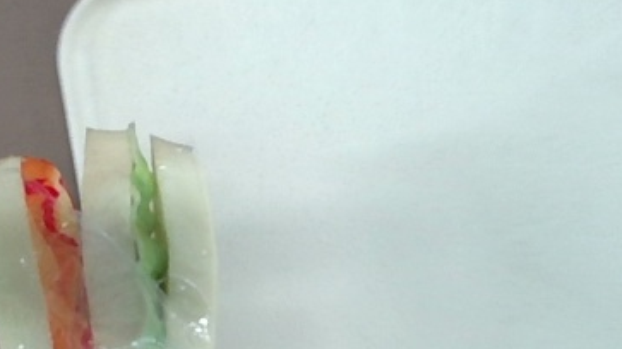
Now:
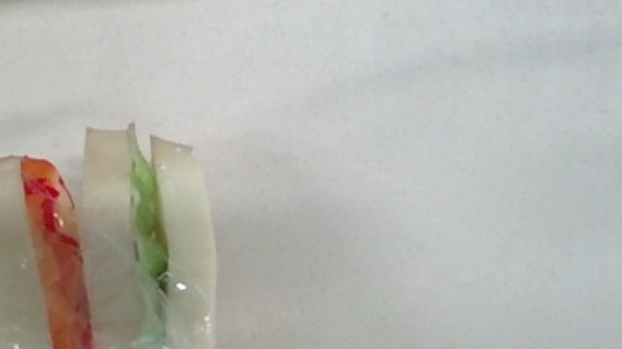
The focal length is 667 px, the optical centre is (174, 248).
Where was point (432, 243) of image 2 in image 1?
[451, 147]
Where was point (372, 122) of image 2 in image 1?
[403, 60]
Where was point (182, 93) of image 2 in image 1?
[265, 47]
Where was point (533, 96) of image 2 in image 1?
[522, 34]
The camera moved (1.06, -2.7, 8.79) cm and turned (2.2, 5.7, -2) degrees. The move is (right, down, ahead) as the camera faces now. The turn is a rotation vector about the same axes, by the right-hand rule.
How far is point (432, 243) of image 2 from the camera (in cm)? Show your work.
Same point in image 1: (451, 147)
Lens distortion: small
Corrected for the turn = (451, 147) rotated by (-2.2, -5.7, 2) degrees = (378, 184)
Parallax in y = 184 - 243 = -59 px
Pixels from centre = 184 - 248 = -64 px
Depth = (focal length × move down - pixels from centre × move ahead) / parallax = (667 × (-2.7) - (-64) × 8.79) / (-59) = (-1800.9 - (-562.56)) / (-59) = -1238.34 / (-59) = 21.0 cm
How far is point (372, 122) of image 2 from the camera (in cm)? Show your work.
Same point in image 1: (403, 60)
Lens distortion: small
Corrected for the turn = (403, 60) rotated by (-2.2, -5.7, 2) degrees = (335, 99)
Parallax in x = 335 - 372 = -37 px
Pixels from centre = 335 - 174 = 161 px
Depth = (focal length × move right - pixels from centre × move ahead) / parallax = (667 × 1.06 - 161 × 8.79) / (-37) = (707.02 - 1415.19) / (-37) = -708.17 / (-37) = 19.1 cm
